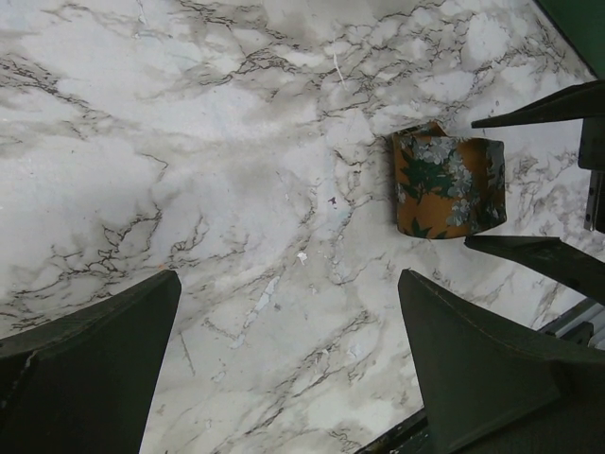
In the depth comparison of pixel column 42, row 57 and the roll near column 449, row 184, the closer one is pixel column 42, row 57.
The real-world distance between pixel column 375, row 317 and the roll near column 449, row 184 is approximately 0.122 m.
Comparing pixel column 341, row 216 with pixel column 118, row 58, the nearer to the camera is pixel column 118, row 58.
The range from the camera to pixel column 137, row 99 is 0.197 m.
Comparing how far pixel column 354, row 219 and pixel column 465, row 305 are from the camera, the nearer is pixel column 465, row 305.
Measured point to point, pixel column 354, row 219 and pixel column 341, row 216 are 0.013 m apart.
The camera depth at pixel column 375, row 317 is 0.305 m.
